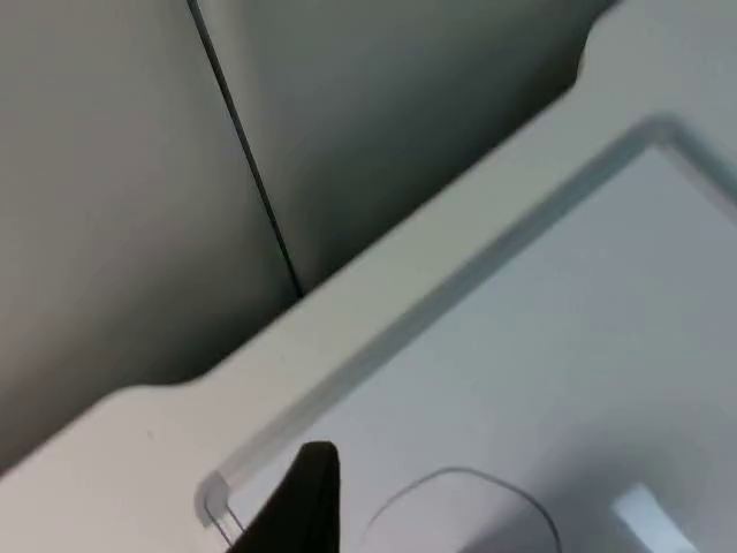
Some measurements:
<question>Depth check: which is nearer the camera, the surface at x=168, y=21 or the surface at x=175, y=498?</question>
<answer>Between the surface at x=168, y=21 and the surface at x=175, y=498, the one that comes first in depth is the surface at x=168, y=21.</answer>
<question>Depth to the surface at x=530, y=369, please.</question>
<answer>The surface at x=530, y=369 is at a depth of 42.2 centimetres.</answer>
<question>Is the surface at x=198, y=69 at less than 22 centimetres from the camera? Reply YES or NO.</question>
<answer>NO</answer>
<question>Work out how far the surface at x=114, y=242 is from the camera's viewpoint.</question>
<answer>The camera depth at the surface at x=114, y=242 is 40.7 centimetres.</answer>
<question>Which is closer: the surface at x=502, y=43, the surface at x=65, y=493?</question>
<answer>In the depth comparison of the surface at x=502, y=43 and the surface at x=65, y=493, the closer one is the surface at x=65, y=493.</answer>
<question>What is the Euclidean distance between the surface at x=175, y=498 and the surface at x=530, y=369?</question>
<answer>The estimated distance from the surface at x=530, y=369 to the surface at x=175, y=498 is 22.3 centimetres.</answer>
